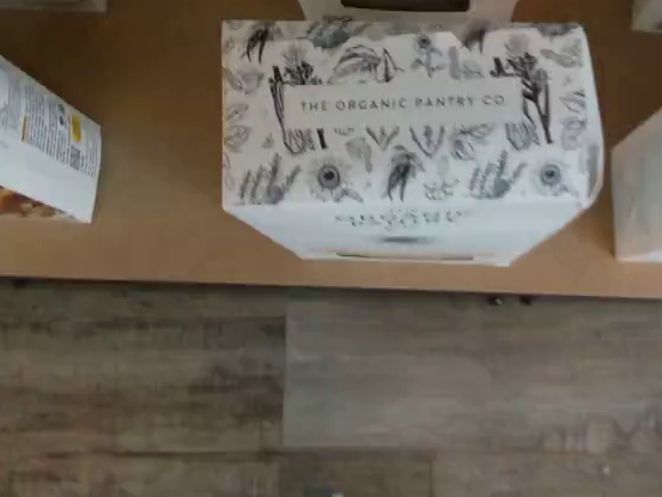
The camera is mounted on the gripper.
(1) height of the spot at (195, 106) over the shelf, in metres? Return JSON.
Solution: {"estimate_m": 0.000}
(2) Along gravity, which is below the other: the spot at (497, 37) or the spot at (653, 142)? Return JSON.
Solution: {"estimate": "spot at (653, 142)"}
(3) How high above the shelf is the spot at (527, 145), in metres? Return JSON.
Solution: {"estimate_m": 0.188}
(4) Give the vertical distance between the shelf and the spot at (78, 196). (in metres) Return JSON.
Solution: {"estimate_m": 0.024}
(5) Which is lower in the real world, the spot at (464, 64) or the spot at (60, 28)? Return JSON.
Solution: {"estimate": "spot at (60, 28)"}
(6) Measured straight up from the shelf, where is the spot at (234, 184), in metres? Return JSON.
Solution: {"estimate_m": 0.183}
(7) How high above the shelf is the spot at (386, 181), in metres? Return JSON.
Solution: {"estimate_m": 0.185}
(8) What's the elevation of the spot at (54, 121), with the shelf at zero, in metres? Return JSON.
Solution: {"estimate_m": 0.060}
